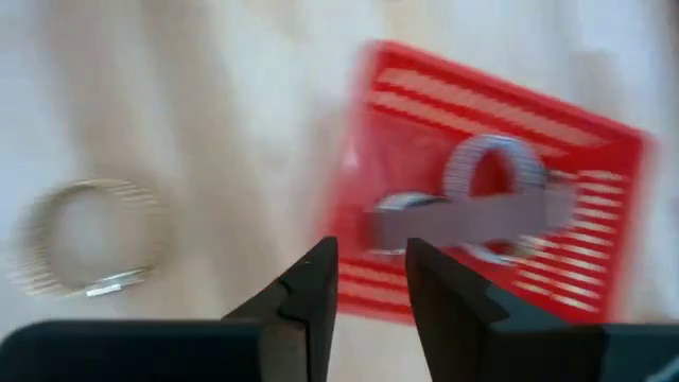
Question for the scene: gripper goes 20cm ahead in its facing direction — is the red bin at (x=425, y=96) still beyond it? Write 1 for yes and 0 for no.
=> 0
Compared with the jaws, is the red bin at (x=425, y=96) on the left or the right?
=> right
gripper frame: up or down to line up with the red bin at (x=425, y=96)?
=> up
